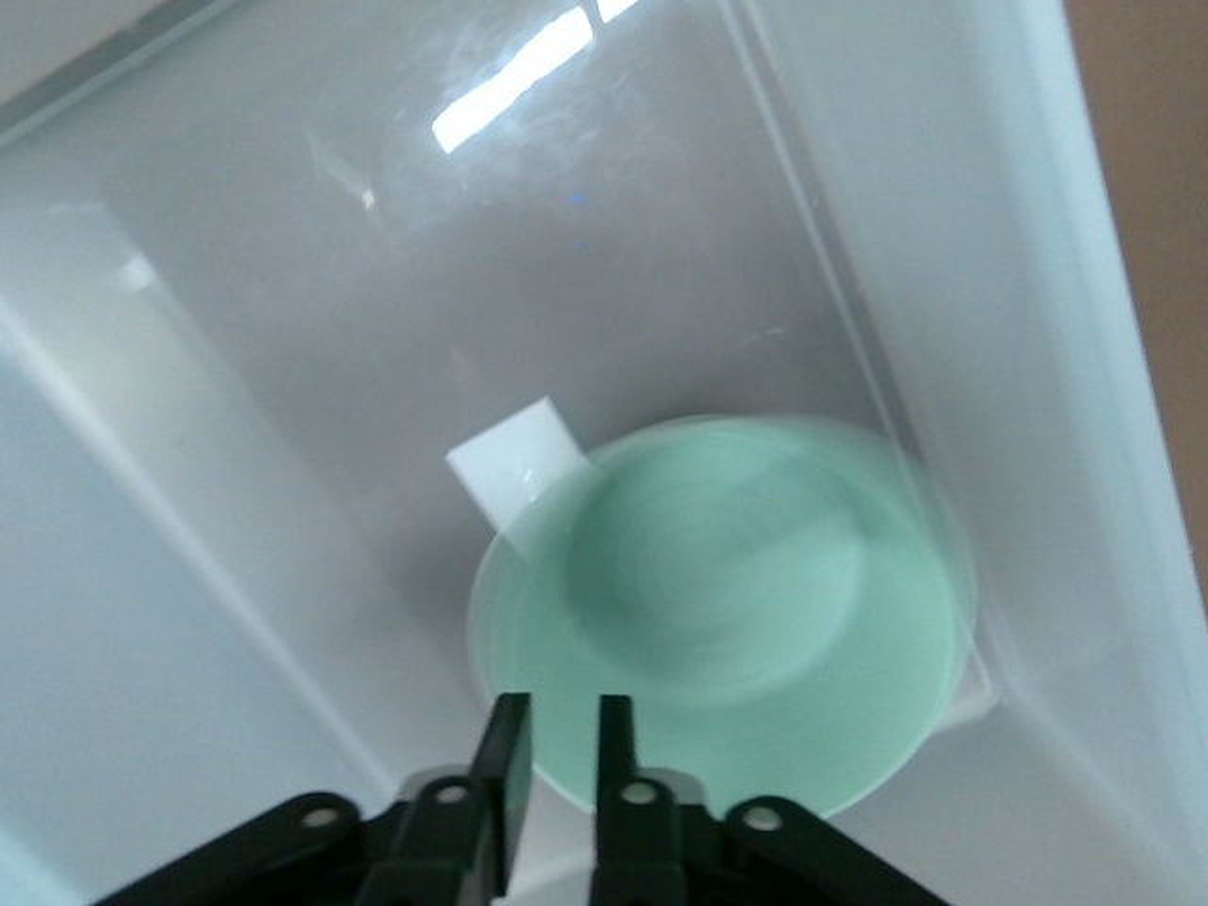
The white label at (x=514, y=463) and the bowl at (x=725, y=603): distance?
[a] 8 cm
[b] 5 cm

a

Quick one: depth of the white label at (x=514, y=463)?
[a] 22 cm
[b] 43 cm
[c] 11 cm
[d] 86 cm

a

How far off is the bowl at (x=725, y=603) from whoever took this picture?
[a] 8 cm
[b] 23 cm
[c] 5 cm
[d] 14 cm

b

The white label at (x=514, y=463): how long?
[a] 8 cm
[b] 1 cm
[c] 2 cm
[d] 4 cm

d

